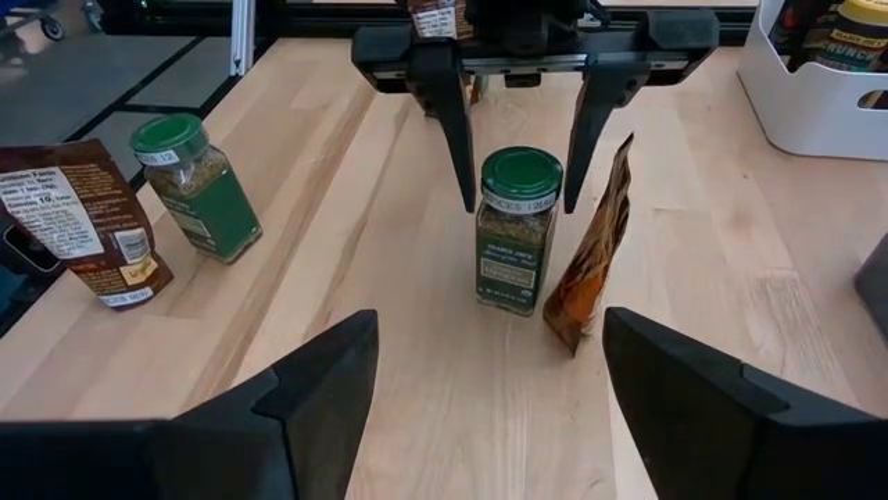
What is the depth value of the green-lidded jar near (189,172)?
11.6 inches.
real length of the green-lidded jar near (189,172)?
4.3 inches.
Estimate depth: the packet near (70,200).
11.1 inches.
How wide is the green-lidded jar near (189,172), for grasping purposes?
2.1 inches.
